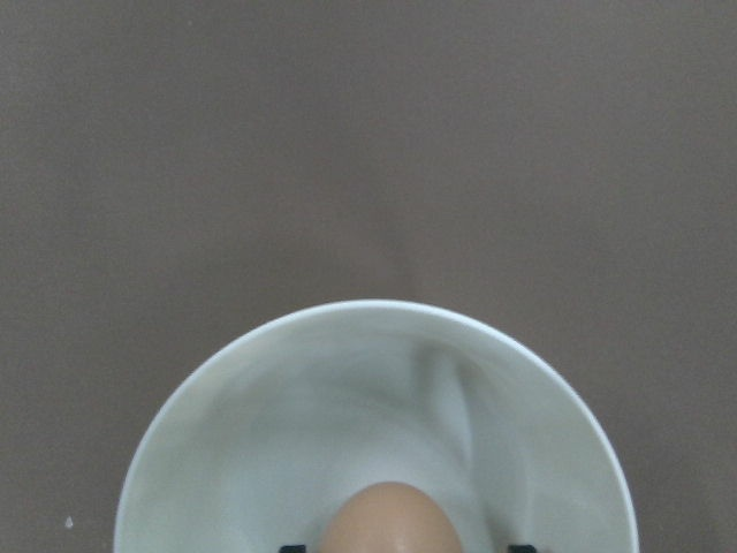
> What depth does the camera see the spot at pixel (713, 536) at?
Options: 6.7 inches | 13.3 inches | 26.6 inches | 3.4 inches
6.7 inches
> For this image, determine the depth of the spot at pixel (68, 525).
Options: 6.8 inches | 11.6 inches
6.8 inches
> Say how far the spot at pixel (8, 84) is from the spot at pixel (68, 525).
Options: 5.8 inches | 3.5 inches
5.8 inches
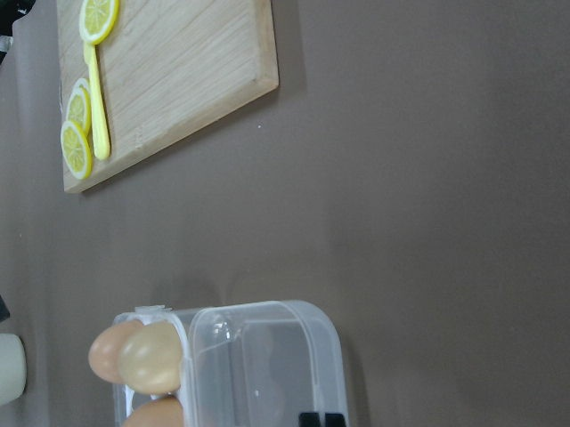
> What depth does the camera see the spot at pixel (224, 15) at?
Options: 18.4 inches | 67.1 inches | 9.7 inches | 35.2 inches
9.7 inches
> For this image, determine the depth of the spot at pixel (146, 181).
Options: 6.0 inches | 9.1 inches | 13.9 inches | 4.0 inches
13.9 inches
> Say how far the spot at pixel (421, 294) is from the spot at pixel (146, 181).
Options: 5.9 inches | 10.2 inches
10.2 inches
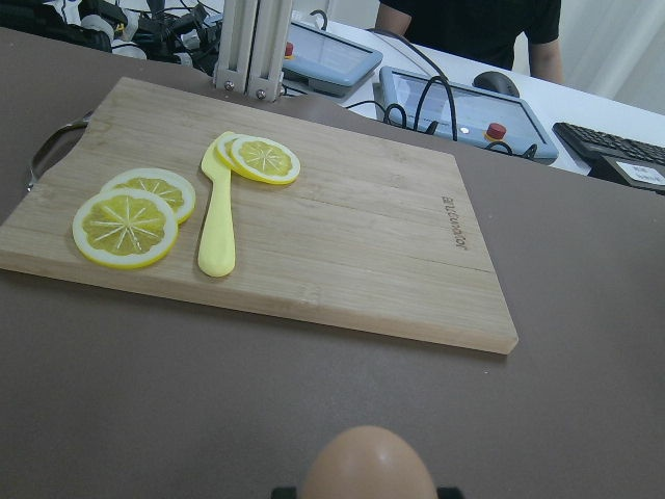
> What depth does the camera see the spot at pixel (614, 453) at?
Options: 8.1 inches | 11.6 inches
11.6 inches
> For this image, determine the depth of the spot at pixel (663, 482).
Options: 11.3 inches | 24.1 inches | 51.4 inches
11.3 inches
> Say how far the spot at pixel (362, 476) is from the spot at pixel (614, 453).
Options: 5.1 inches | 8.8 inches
8.8 inches
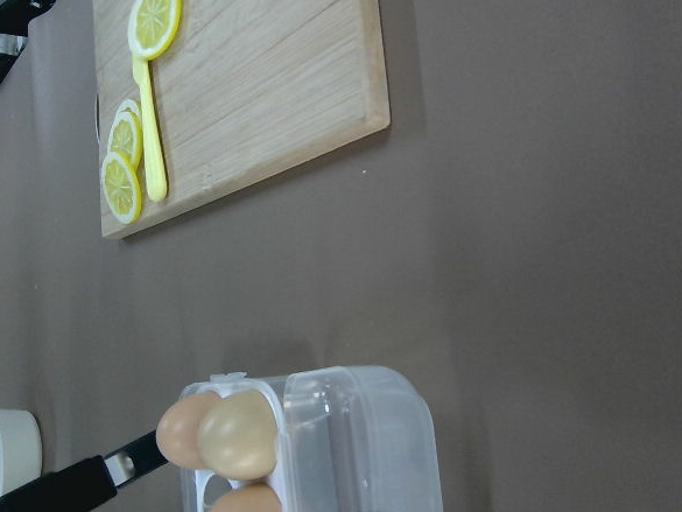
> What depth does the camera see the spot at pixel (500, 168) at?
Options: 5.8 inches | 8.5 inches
8.5 inches
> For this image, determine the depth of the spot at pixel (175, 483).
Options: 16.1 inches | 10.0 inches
16.1 inches
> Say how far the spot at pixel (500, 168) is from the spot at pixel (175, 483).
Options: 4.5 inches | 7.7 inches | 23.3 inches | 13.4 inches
13.4 inches
